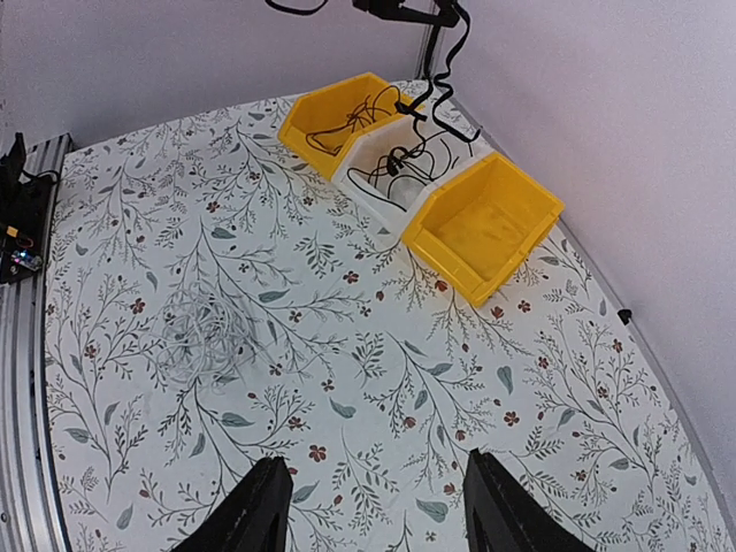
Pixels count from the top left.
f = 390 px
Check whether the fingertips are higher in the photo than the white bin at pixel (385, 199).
No.
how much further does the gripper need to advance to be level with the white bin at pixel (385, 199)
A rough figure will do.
15 inches.
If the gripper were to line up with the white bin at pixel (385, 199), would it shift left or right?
Right.
